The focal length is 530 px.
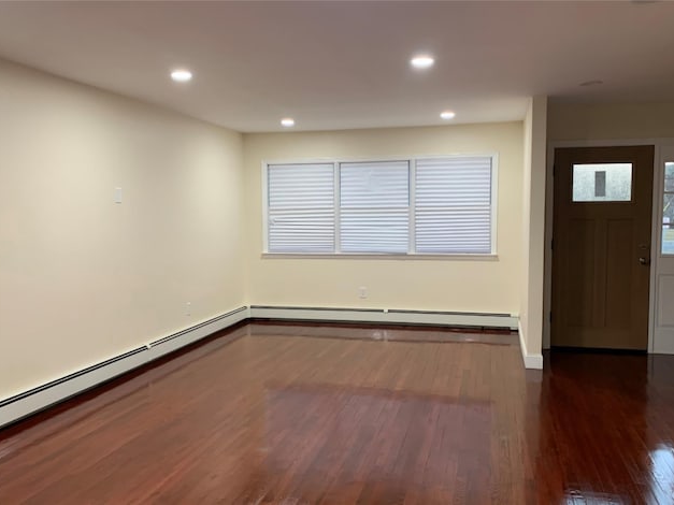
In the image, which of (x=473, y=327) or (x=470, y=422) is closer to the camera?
(x=470, y=422)

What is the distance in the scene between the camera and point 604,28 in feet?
9.59

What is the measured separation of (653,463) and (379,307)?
3.99 metres

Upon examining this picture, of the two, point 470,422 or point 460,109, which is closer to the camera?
point 470,422

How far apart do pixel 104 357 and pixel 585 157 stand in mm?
4832

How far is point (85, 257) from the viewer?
4.21m

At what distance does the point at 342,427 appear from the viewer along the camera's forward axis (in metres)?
3.47

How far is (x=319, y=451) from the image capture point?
3.12m

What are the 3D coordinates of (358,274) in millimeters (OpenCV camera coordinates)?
(274, 281, 6797)

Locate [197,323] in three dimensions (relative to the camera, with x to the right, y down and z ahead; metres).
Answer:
(-1.53, 0.78, 5.85)

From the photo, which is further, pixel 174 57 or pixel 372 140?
pixel 372 140

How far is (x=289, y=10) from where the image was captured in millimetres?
2650

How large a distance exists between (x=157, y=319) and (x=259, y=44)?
3.01m

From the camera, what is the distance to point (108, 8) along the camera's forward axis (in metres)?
2.63

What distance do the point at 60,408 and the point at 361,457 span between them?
2.26m

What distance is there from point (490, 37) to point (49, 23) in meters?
2.42

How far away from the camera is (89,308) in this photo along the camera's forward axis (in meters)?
4.27

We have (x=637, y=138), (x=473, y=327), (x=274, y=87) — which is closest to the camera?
(x=274, y=87)

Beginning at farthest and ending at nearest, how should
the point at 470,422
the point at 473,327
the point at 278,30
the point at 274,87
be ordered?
1. the point at 473,327
2. the point at 274,87
3. the point at 470,422
4. the point at 278,30

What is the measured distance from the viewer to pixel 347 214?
6809mm

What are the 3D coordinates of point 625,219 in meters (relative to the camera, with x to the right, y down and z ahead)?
(2.84, -0.32, 5.26)

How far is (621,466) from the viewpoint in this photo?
291 centimetres

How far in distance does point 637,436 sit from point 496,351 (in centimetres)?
205
